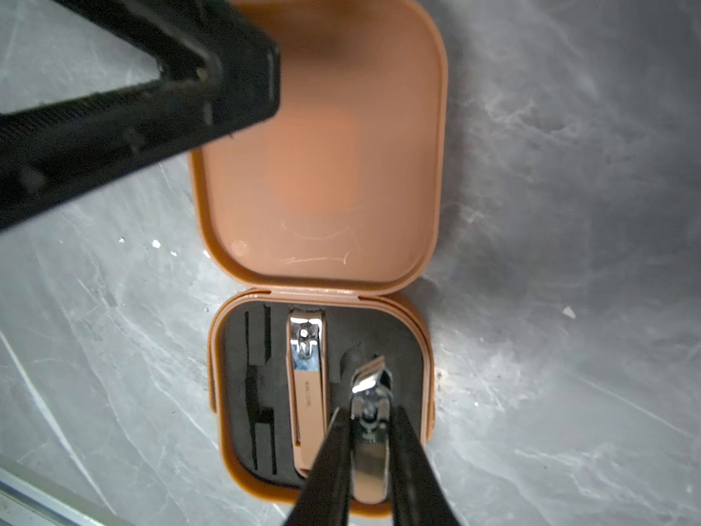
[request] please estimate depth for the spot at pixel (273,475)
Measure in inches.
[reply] Its depth is about 6.1 inches.
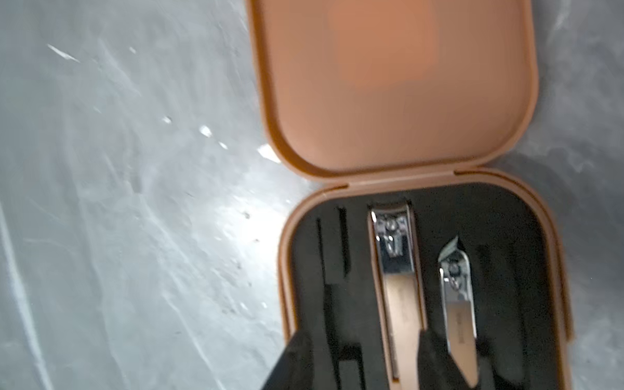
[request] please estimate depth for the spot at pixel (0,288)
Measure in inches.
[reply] Its depth is about 8.5 inches.
